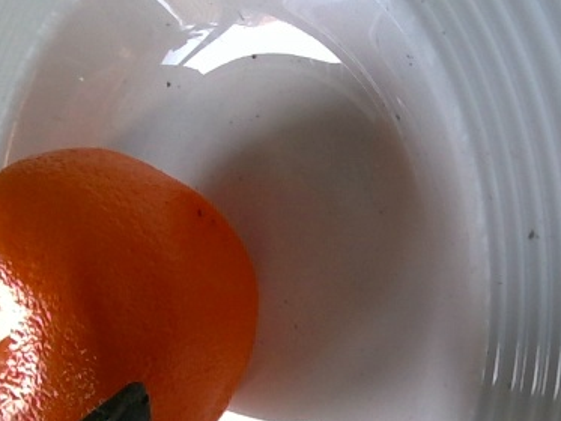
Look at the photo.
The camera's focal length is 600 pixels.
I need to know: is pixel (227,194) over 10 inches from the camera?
No
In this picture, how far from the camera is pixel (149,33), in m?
0.164 meters
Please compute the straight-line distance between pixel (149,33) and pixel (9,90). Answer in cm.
5.0 centimeters
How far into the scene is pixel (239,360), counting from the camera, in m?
0.133 meters
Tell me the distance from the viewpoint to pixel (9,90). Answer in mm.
185 millimeters
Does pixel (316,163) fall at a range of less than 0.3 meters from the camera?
Yes
